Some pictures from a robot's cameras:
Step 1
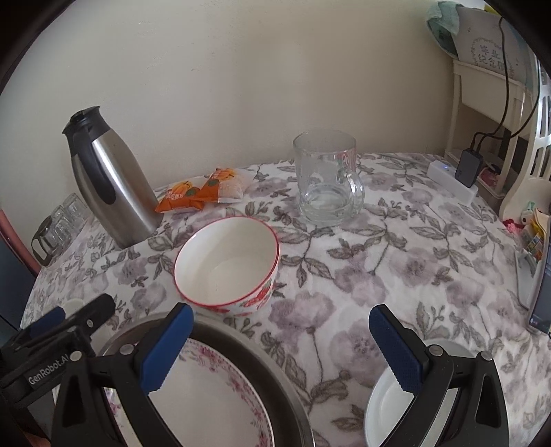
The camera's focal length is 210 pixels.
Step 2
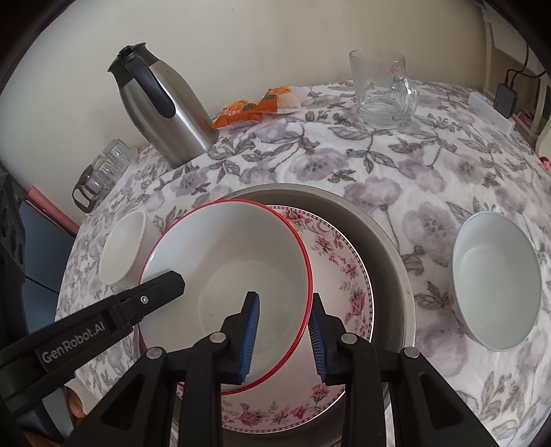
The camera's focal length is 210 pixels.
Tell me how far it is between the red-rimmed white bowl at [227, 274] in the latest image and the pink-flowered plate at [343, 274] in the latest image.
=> Best guess: 3.7 inches.
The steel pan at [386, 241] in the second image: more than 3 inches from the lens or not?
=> Yep
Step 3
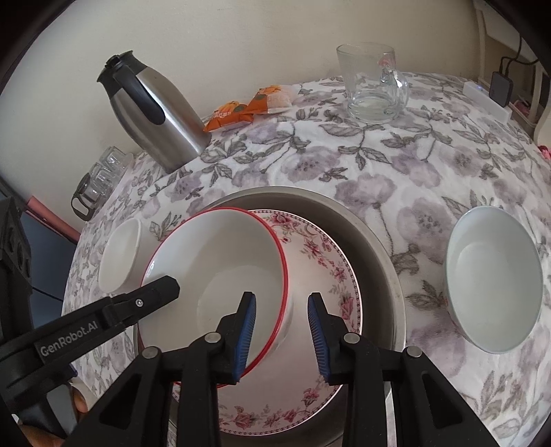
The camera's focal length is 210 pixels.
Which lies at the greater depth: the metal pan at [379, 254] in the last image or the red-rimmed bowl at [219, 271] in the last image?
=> I think the red-rimmed bowl.
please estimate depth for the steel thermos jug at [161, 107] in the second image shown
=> I'd say 8.8 inches.
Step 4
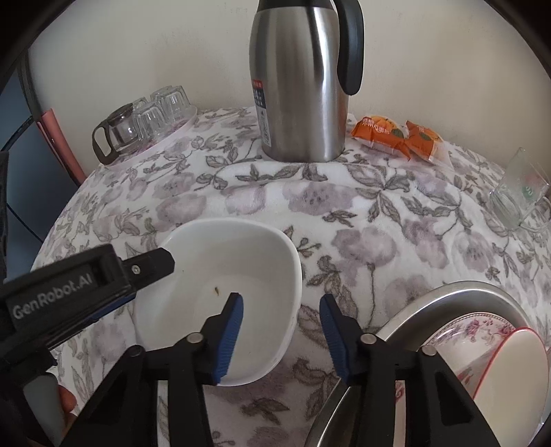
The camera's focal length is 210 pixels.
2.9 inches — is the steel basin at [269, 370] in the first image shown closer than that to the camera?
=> Nope
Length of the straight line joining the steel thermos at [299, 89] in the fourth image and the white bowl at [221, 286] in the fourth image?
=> I get 8.7 inches.
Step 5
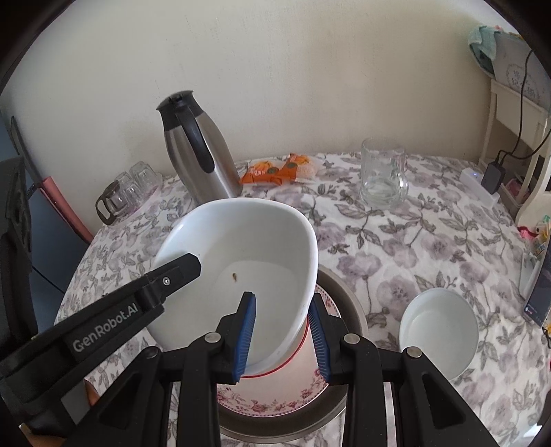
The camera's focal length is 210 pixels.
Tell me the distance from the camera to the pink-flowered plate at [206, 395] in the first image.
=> I'd estimate 5.7 inches.
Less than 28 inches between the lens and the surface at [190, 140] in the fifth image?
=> Yep
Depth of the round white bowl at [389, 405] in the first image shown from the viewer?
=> 4.8 inches from the camera.
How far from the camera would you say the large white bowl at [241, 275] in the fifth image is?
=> I'd say 6.6 inches.
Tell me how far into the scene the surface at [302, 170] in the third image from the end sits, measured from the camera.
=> Its depth is about 10.0 inches.
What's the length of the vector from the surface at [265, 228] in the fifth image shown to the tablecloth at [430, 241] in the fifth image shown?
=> 11.8 inches
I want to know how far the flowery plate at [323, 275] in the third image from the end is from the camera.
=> Somewhere near 6.0 inches.
